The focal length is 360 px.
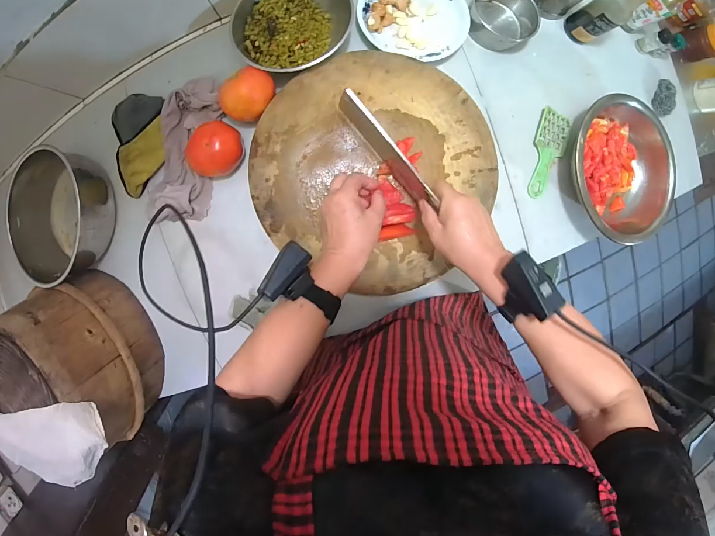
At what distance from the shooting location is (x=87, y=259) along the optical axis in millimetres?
501

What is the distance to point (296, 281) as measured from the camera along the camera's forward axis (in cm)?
39.2

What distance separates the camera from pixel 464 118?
0.491 metres

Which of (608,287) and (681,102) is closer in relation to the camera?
(681,102)

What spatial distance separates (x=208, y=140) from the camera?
1.570 ft

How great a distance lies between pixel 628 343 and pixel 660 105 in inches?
59.00

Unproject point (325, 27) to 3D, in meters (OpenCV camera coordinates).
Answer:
(-0.065, -0.396, 0.500)

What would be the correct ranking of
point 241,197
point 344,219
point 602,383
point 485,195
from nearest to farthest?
point 602,383 → point 344,219 → point 485,195 → point 241,197

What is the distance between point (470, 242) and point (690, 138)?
30.94 inches

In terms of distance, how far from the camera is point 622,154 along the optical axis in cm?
54.5

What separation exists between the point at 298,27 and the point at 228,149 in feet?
0.745

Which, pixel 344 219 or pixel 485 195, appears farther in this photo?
pixel 485 195

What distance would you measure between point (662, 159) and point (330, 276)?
702mm

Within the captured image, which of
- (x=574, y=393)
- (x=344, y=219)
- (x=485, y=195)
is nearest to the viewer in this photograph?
(x=574, y=393)

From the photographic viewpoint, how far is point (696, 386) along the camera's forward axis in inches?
57.40

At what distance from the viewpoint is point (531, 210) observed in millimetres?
579

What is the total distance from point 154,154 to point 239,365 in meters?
0.404

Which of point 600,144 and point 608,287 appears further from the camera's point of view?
point 608,287

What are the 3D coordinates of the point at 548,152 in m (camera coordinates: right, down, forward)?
(0.338, -0.206, 0.553)

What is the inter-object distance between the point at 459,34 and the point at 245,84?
0.356 m

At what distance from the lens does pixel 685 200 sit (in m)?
1.379

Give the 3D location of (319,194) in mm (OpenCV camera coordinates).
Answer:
(-57, -106, 514)

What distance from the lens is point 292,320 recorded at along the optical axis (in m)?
0.386
